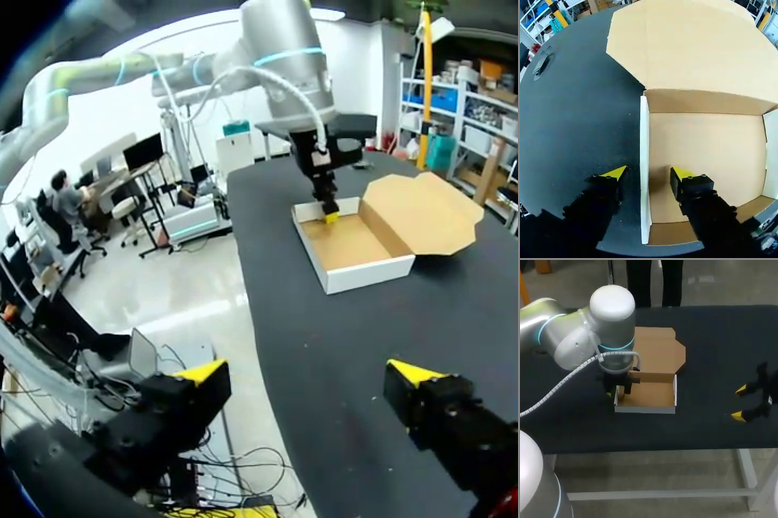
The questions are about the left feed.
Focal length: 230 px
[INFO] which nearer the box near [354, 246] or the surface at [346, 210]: box near [354, 246]
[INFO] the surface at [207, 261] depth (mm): 1674
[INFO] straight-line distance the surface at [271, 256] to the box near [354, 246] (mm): 146
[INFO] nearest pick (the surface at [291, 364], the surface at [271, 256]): surface at [291, 364]
